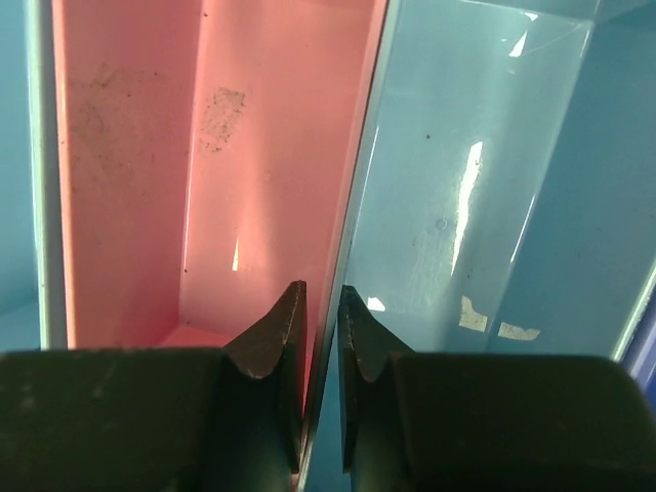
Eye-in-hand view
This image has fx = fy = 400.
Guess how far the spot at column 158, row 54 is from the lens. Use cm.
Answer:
~14.9cm
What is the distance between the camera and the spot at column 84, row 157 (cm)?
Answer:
~12.2cm
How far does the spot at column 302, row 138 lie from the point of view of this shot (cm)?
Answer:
~16.3cm
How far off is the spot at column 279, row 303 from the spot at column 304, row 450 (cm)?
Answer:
~4.2cm
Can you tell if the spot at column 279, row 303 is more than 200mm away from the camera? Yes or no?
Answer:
no
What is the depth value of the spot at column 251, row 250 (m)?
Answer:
~0.173m
